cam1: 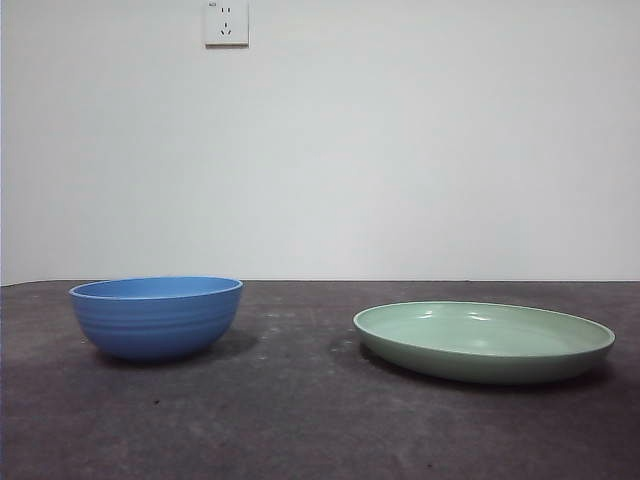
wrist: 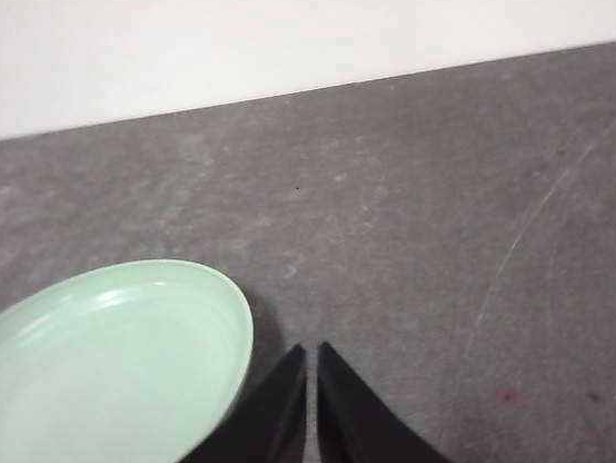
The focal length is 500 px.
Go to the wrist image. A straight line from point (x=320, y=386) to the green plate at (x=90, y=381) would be 23.8 cm long.
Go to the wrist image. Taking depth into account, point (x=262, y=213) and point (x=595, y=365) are 27.7 cm apart.
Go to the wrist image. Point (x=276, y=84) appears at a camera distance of 70.5 cm.
